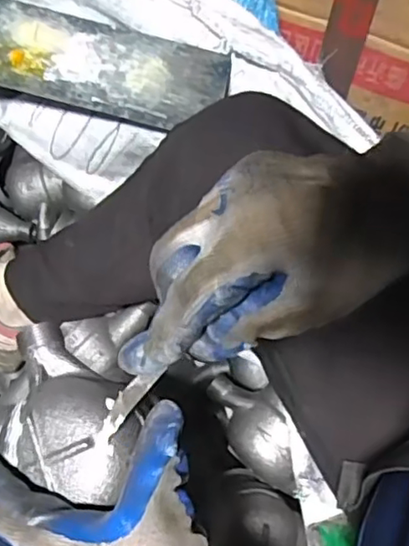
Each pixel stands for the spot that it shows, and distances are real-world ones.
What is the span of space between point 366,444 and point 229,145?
229 mm

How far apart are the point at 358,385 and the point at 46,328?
0.678 ft

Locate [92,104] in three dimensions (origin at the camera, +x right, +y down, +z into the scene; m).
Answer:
(-0.094, -0.141, 0.515)

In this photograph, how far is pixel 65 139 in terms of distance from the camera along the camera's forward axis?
0.579m

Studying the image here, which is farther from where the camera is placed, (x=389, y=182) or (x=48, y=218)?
(x=48, y=218)

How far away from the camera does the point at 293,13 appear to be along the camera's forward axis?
24.56 inches

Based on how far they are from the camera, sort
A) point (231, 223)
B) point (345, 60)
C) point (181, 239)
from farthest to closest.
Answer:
point (345, 60) > point (181, 239) > point (231, 223)

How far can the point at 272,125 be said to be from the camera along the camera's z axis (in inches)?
17.82

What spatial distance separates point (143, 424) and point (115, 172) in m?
0.344

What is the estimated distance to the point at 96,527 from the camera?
258 millimetres

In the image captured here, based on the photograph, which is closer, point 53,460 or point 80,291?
point 53,460

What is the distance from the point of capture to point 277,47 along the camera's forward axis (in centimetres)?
56.3

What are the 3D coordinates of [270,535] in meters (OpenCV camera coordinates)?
(0.052, 0.209, 0.479)

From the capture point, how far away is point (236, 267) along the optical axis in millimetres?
244

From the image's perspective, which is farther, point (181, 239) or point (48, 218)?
point (48, 218)

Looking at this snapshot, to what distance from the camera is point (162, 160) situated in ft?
1.564

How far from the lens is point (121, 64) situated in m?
0.551

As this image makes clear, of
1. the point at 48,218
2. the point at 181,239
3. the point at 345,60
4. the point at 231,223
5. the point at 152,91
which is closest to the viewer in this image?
the point at 231,223

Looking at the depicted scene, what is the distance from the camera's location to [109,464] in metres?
0.282

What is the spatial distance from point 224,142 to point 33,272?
275 mm

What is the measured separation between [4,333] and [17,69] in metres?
0.286

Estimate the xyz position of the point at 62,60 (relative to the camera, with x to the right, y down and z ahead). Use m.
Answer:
(-0.124, -0.184, 0.535)

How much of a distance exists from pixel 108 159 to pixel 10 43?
130 mm
